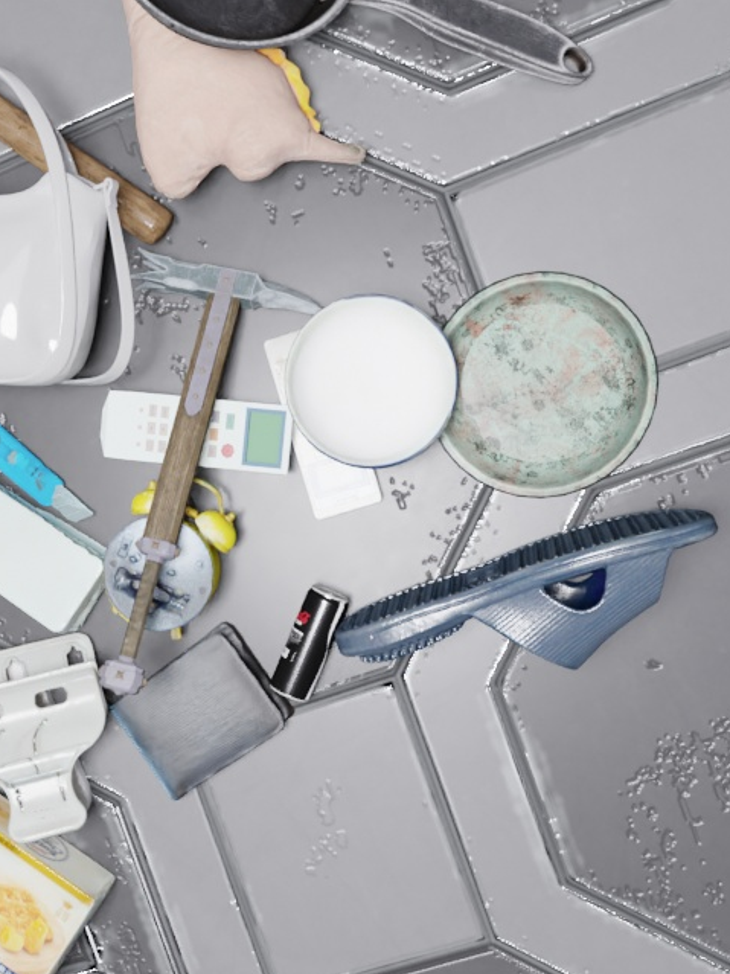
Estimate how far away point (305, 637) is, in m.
1.00
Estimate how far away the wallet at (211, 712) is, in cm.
104.0
